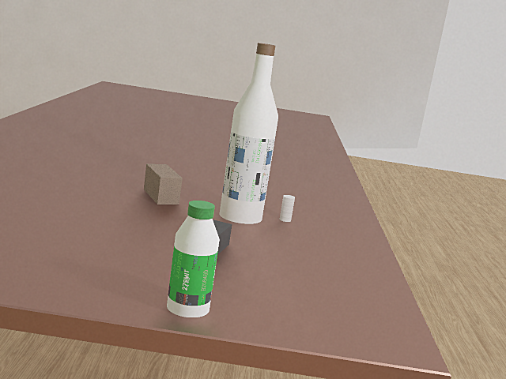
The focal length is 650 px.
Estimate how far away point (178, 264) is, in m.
0.74
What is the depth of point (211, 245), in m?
0.74
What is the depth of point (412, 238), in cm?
356.8
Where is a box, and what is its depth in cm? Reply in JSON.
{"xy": [163, 184], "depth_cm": 113.3}
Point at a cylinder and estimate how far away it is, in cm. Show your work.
Location: (287, 208)
Edges: (285, 221), (289, 195)
Size in the image = √((289 - 285)² + (221 - 195)²) = 26 px
Real size ≈ 4.9 cm
Depth = focal length × real size / size in the image = 650 × 4.9 / 26 = 122.5 cm
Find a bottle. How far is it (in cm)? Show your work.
Location: (251, 145)
Edges: (239, 222), (266, 44)
Size in the image = √((266 - 239)² + (222 - 44)²) = 180 px
Real size ≈ 30.1 cm
Depth = focal length × real size / size in the image = 650 × 30.1 / 180 = 108.7 cm
